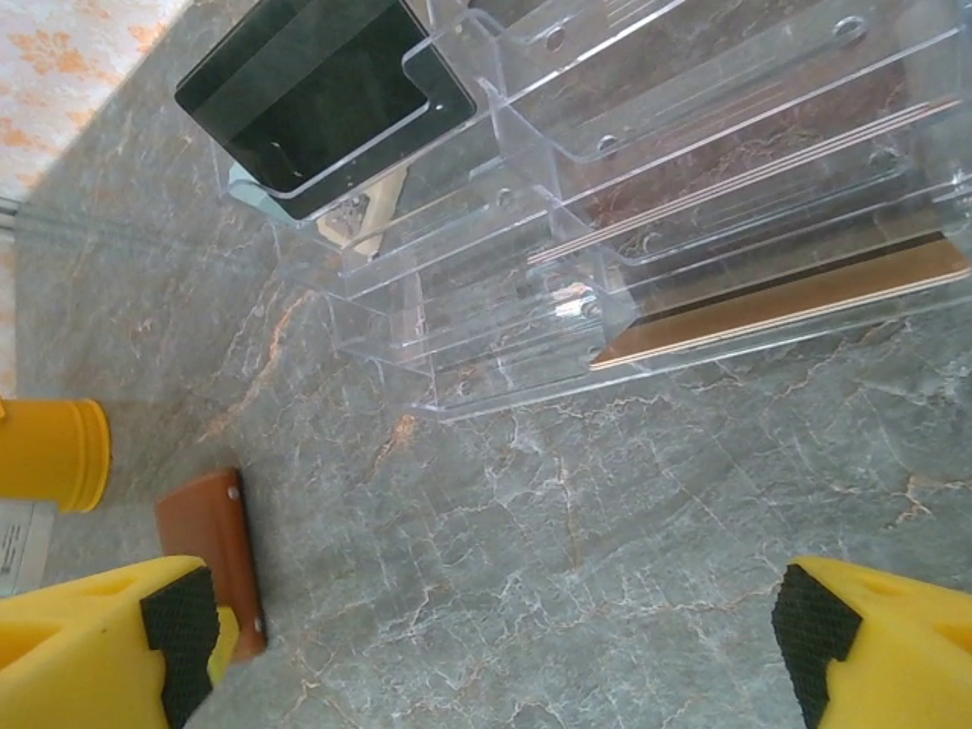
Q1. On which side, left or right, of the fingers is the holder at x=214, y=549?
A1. The holder at x=214, y=549? left.

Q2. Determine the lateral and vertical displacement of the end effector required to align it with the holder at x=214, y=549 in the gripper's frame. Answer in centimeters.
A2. Move 15.7 cm left and 17.0 cm down.

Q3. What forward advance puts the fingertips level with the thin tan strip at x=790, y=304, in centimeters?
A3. 8.6 cm.

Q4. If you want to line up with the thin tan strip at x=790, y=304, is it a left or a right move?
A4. Right, I think.

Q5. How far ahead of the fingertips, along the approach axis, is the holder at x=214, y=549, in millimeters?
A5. 184 mm or so.

